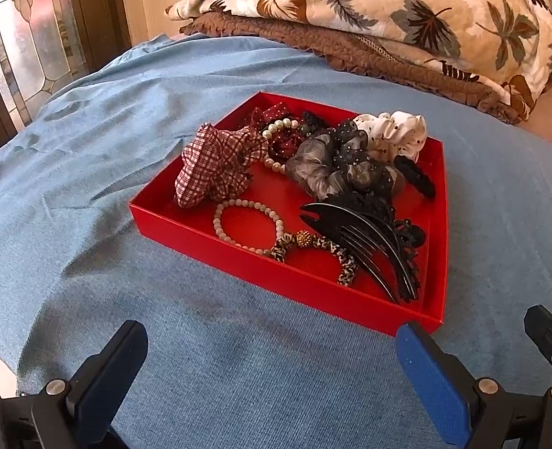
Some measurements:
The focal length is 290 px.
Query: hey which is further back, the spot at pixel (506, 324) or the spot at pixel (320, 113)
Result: Of the spot at pixel (506, 324) and the spot at pixel (320, 113), the more distant from the viewpoint is the spot at pixel (320, 113).
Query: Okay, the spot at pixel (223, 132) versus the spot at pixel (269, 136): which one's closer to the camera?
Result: When the spot at pixel (223, 132) and the spot at pixel (269, 136) are compared by distance to the camera, the closer is the spot at pixel (223, 132).
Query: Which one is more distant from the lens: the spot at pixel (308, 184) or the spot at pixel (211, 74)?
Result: For the spot at pixel (308, 184) versus the spot at pixel (211, 74), the deeper object is the spot at pixel (211, 74).
